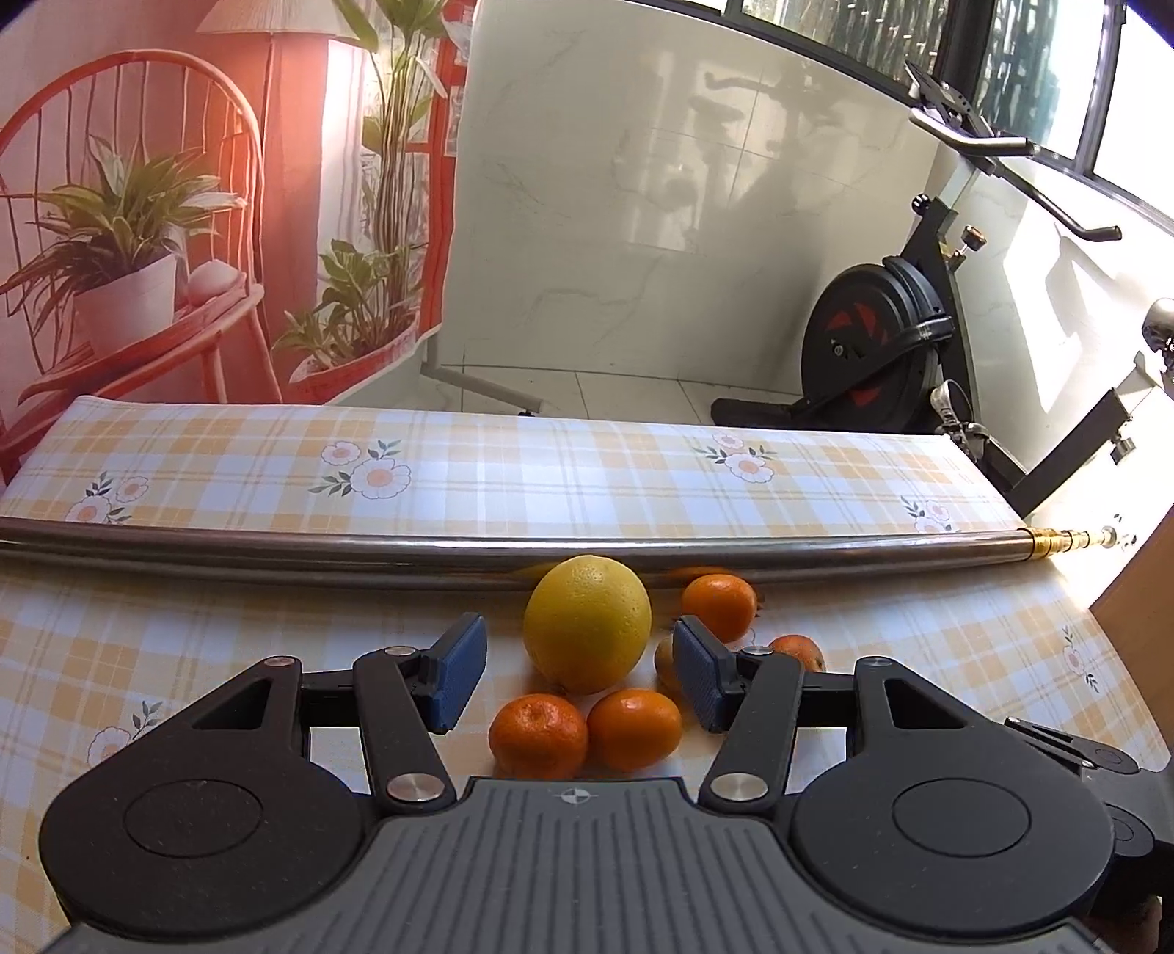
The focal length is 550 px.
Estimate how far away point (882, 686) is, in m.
0.080
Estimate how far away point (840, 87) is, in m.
0.976
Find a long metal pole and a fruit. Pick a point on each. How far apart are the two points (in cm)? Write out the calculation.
Long metal pole: pixel (156, 551), depth ≈ 22.6 cm
Fruit: pixel (588, 614), depth ≈ 22.2 cm
Gap in the image plane ≈ 22.7 cm
Depth gap = 22.6 - 22.2 = 0.4 cm
Total distance = sqrt(gap in the image plane^2 + depth gap^2) = sqrt(22.7^2 + 0.4^2) = 22.7 cm
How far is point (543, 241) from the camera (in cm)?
118.7
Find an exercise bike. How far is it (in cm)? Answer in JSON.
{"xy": [886, 362], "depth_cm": 101.9}
